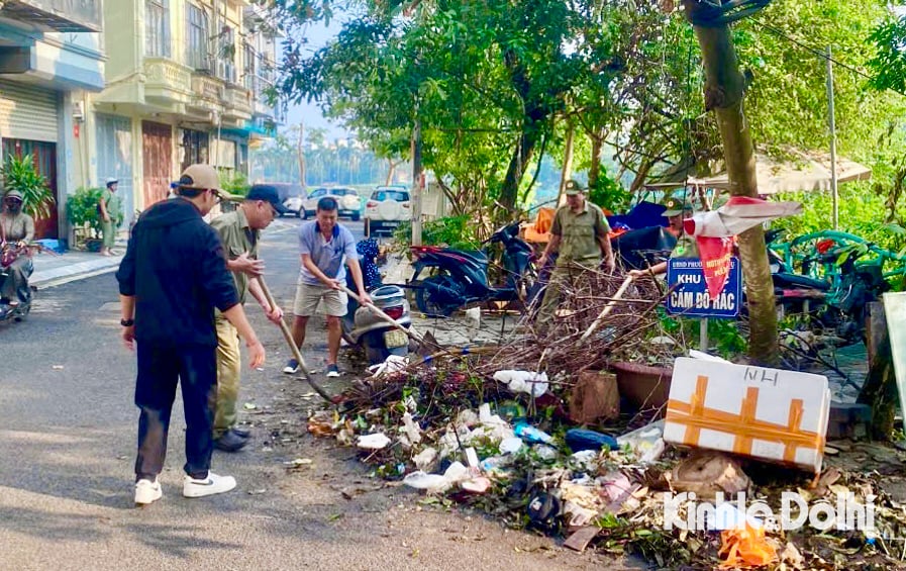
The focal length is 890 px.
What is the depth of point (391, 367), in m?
7.055
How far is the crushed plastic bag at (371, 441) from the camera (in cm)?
580.5
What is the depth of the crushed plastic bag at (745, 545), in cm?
417.6
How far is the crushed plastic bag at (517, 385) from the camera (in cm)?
626.2
